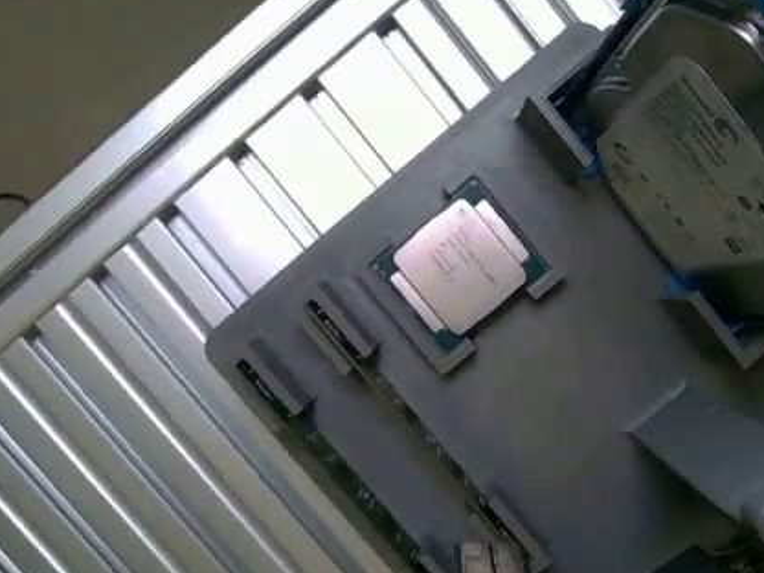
0.08 metres of clearance, enough for the processor chip at (458, 267)? yes
Depth reading at the processor chip at (458, 267) in metres? Leave out the unit. 0.283
